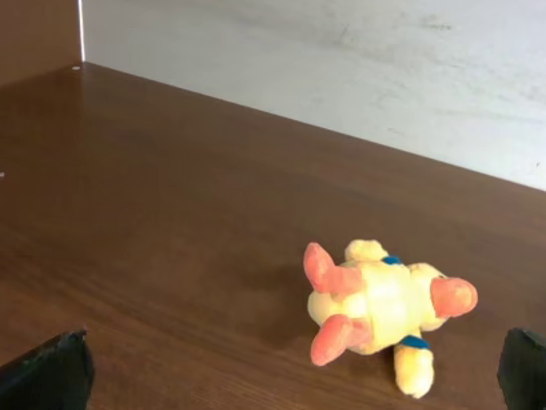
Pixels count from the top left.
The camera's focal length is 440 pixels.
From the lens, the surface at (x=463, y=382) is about 0.30 meters away.
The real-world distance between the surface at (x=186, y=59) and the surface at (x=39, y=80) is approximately 0.21 meters.
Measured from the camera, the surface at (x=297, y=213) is 0.44 meters away.
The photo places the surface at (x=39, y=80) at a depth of 0.64 meters.
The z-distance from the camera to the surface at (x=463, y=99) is 0.55 meters.
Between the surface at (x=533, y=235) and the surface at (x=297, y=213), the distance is 0.27 meters.
